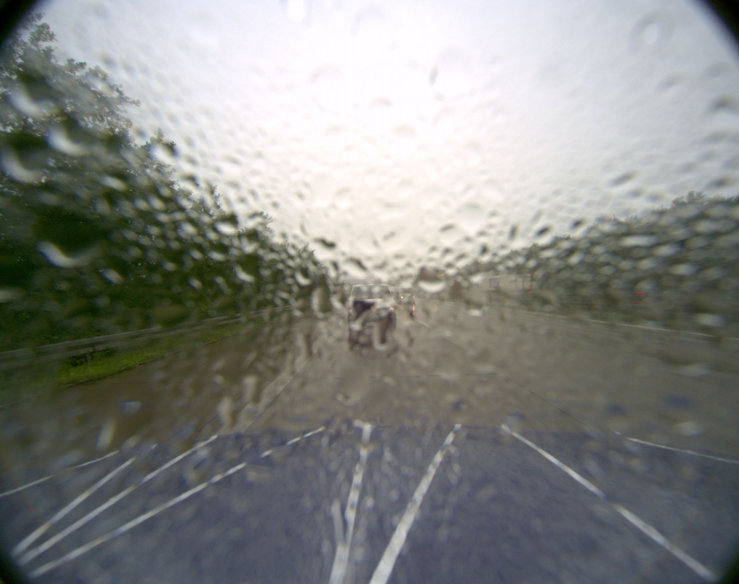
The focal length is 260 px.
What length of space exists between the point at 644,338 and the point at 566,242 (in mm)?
56699

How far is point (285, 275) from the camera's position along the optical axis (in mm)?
29134

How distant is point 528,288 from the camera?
1548 inches

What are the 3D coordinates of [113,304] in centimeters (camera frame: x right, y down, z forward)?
(-935, 35, 943)

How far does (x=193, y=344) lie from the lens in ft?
28.0

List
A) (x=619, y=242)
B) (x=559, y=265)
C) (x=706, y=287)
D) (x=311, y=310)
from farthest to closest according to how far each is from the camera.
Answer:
(x=559, y=265) → (x=619, y=242) → (x=706, y=287) → (x=311, y=310)

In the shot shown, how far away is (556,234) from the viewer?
198 ft

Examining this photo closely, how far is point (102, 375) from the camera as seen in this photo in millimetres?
5360

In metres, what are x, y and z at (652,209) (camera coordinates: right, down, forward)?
(41.52, -12.56, 38.33)

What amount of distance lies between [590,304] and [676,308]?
10.6ft

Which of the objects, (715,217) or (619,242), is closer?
(715,217)

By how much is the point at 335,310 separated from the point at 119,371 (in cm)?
1831

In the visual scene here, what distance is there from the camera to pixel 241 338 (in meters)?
10.4

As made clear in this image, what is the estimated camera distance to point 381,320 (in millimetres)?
10267

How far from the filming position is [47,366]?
186 inches

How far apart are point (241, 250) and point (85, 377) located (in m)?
17.2

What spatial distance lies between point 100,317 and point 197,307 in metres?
8.81

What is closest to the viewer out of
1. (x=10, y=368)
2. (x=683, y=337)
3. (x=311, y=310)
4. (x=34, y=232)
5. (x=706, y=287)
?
(x=10, y=368)

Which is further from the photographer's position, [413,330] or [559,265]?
[559,265]

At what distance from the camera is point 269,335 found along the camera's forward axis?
10626 millimetres

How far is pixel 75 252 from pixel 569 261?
64043mm

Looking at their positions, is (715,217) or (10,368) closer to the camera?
(10,368)

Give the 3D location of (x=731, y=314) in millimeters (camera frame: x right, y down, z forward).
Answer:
(11209, 594, 8066)
